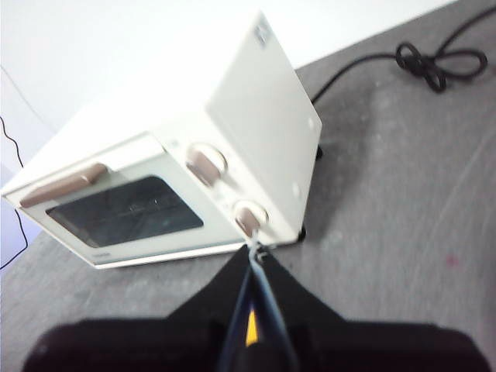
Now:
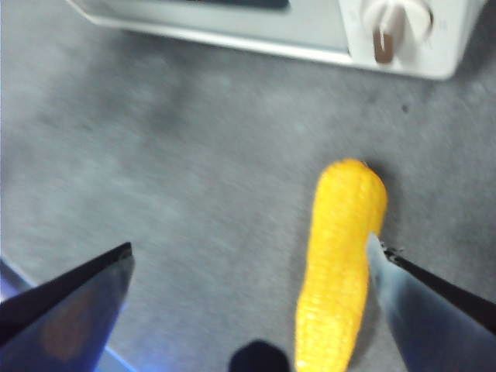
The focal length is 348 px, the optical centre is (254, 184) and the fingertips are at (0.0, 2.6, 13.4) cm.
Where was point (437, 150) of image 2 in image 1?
[310, 284]
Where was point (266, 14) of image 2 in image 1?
[195, 230]
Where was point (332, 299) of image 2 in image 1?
out of view
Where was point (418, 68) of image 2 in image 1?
[278, 238]
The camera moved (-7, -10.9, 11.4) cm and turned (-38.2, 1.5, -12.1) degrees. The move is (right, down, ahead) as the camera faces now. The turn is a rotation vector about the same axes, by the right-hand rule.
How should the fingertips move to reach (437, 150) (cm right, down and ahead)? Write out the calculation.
Match in image 1: (310, 284)
Lens distortion: small
Without the rotation = (310, 284) rotated by (38.2, -1.5, 12.1) degrees = (305, 53)
Parallax in x = 305 − 437 = -132 px
Pixels from centre = 305 − 254 = 51 px
Depth = (focal length × move right − pixels from centre × move ahead) / parallax = (348 × (-7) − 51 × 11.4) / (-132) = (-2436 − 581.4) / (-132) = -3017.4 / (-132) = 22.9 cm
Right of the camera = (x − centre x) × depth / focal length = (437 − 254) × 22.9 / 348 = 12.0 cm
Down from the camera = (y − centre y) × depth / focal length = (150 − 184) × 22.9 / 348 = -2.2 cm
Offset = (right, down, depth) − fingertips = (12.0, -2.2, 22.9) − (0.0, 2.6, 13.4) = (12.0, -4.8, 9.5) cm
Between the fingers? no
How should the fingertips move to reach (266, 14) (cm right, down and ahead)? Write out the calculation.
Match in image 1: (195, 230)
Lens distortion: small
Without the rotation = (195, 230) rotated by (38.2, -1.5, 12.1) degrees = (193, -39)
Parallax in x = 193 − 266 = -73 px
Pixels from centre = 193 − 254 = -61 px
Depth = (focal length × move right − pixels from centre × move ahead) / parallax = (348 × (-7) − (-61) × 11.4) / (-73) = (-2436 − (-695.4)) / (-73) = -1740.6 / (-73) = 23.8 cm
Right of the camera = (x − centre x) × depth / focal length = (266 − 254) × 23.8 / 348 = 0.8 cm
Down from the camera = (y − centre y) × depth / focal length = (14 − 184) × 23.8 / 348 = -11.6 cm
Offset = (right, down, depth) − fingertips = (0.8, -11.6, 23.8) − (0.0, 2.6, 13.4) = (0.8, -14.2, 10.4) cm
Between the fingers? no
